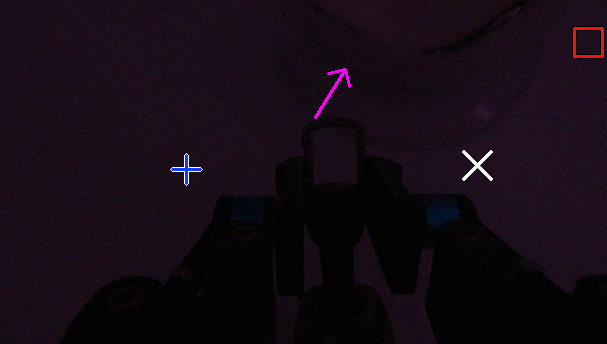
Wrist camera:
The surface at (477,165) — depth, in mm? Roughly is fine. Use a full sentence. Measured from the camera, the surface at (477,165) is 184 mm away.
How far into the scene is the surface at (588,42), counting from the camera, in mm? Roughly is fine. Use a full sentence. Looking through the camera, the surface at (588,42) is about 207 mm away.
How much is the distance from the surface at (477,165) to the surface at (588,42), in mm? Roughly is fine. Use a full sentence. A string stretched from the surface at (477,165) to the surface at (588,42) would measure 122 mm.
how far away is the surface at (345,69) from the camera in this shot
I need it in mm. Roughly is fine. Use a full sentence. The camera's distance to the surface at (345,69) comes out to 194 mm.
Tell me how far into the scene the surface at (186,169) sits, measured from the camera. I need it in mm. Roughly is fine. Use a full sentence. The image puts the surface at (186,169) at a depth of 196 mm.
